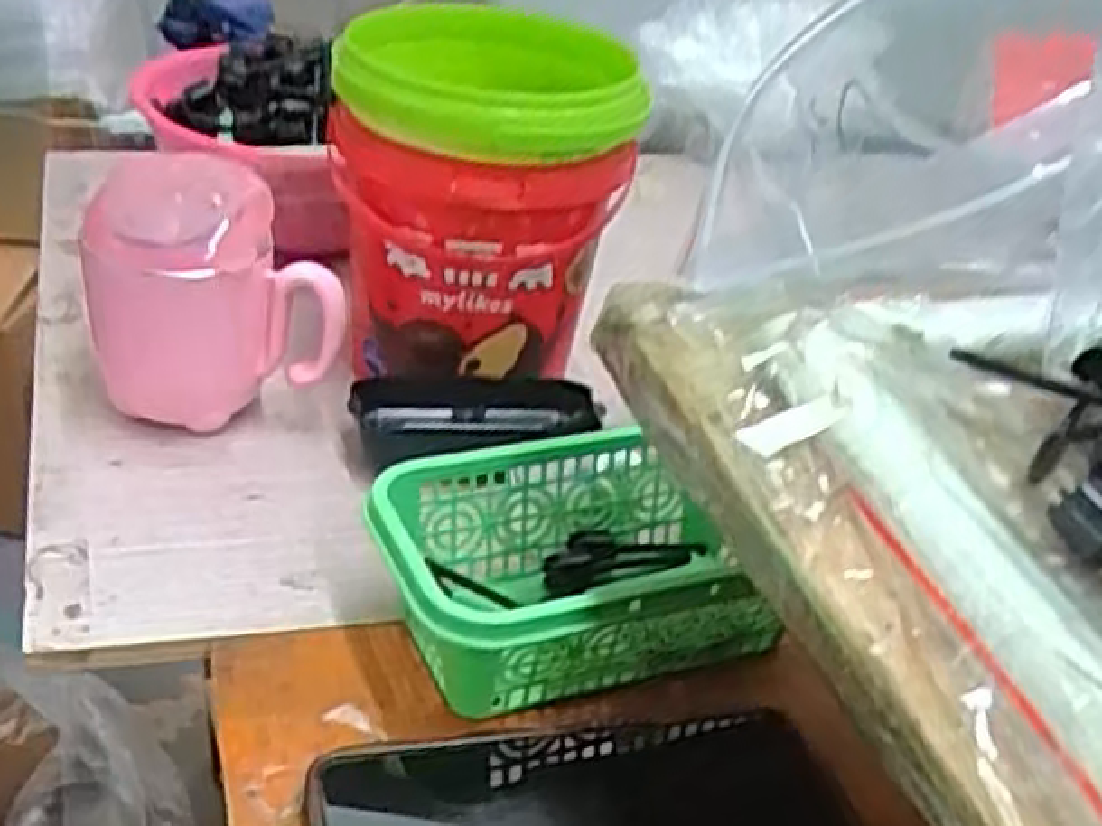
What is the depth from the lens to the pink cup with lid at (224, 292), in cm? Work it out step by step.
Edge pixels: (208, 154), (208, 433)
Real size across the line of sight ≈ 12.4 cm
Apparent size = 433 - 154 = 279 px
Focal length ≈ 1210 px
Distance from the camera = focal length · real size / apparent size = 1210 · 12.4 / 279 = 53.8 cm
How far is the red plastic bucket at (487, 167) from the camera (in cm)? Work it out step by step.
Edge pixels: (487, 4), (487, 378)
Real size across the line of sight ≈ 17.4 cm
Apparent size = 378 - 4 = 374 px
Distance from the camera = focal length · real size / apparent size = 1210 · 17.4 / 374 = 56.3 cm
